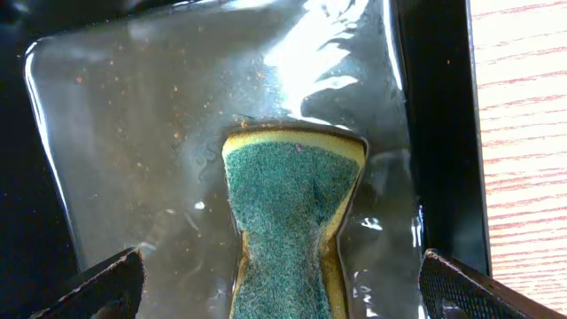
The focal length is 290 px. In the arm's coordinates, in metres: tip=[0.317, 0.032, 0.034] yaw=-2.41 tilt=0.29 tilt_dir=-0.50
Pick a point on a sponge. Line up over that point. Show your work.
Sponge: at (292, 213)
Spot straight below the gripper: (281, 256)
Error right in the image: about 0.004 m
Error up in the image: about 0.015 m
Image right, in the arm's axes = (cos(yaw), sin(yaw)) = (cos(-2.41), sin(-2.41)) = (-0.744, -0.668)
Image up, in the arm's axes = (-sin(yaw), cos(yaw)) = (0.668, -0.744)
Move = error right * image right + error up * image up = 0.004 * (-0.744, -0.668) + 0.015 * (0.668, -0.744) = (0.007, -0.014) m
Target = tip + move = (0.317, 0.032) + (0.007, -0.014) = (0.324, 0.018) m
Distance to move = sqrt(0.007^2 + (-0.014)^2) = 0.016 m
Lined up to begin with (within 0.02 m)? 0.016 < 0.02, so yes
